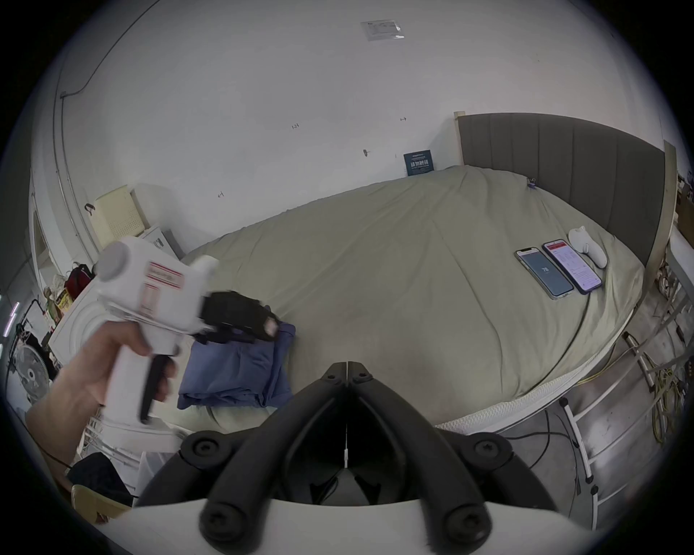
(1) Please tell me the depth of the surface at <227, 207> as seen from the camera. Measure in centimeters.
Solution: 119.9 cm
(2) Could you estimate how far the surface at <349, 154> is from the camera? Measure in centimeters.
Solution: 105.9 cm
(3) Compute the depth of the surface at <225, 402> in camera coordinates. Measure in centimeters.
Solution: 24.6 cm
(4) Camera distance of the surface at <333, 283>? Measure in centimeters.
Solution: 43.4 cm
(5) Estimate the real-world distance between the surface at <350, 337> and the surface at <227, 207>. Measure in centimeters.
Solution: 133.5 cm
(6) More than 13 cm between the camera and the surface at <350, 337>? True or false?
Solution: true
